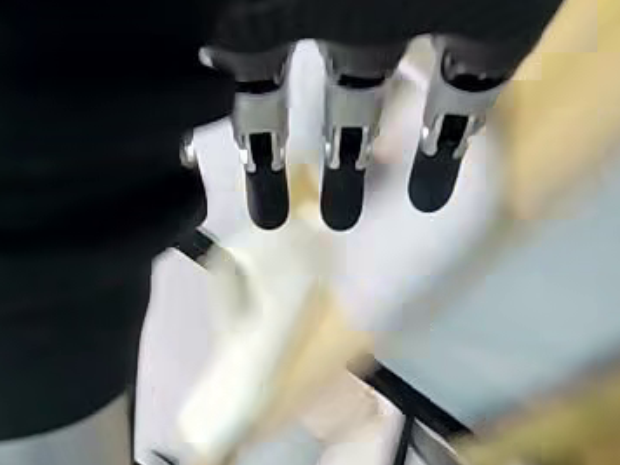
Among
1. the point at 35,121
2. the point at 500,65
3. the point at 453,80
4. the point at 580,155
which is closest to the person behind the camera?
the point at 35,121

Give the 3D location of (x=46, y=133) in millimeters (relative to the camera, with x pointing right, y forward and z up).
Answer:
(-23, 46, 9)

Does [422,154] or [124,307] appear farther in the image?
[422,154]

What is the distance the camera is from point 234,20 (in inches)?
2.75

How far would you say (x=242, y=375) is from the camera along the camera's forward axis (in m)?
0.384

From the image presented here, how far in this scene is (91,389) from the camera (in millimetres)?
55

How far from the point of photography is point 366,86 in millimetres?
153

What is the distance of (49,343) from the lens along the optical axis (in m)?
0.050

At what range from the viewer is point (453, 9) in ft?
0.254

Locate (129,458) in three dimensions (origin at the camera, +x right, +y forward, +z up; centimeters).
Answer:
(-2.4, 6.7, -3.0)

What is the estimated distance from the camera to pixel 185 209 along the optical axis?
67 mm

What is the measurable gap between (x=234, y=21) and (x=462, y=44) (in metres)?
0.037

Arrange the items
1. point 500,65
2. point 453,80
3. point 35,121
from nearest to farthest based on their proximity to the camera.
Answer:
point 35,121, point 500,65, point 453,80

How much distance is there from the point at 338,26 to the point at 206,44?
22 millimetres

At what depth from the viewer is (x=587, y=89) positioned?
27.7 cm

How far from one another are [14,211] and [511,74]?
118 mm

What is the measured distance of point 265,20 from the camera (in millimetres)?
76

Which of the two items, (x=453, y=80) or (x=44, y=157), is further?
(x=453, y=80)

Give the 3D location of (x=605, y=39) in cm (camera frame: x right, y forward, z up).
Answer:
(12.9, 28.2, 8.3)

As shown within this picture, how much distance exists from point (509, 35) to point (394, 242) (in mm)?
261

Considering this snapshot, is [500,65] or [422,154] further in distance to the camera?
[422,154]

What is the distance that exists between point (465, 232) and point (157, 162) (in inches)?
10.01
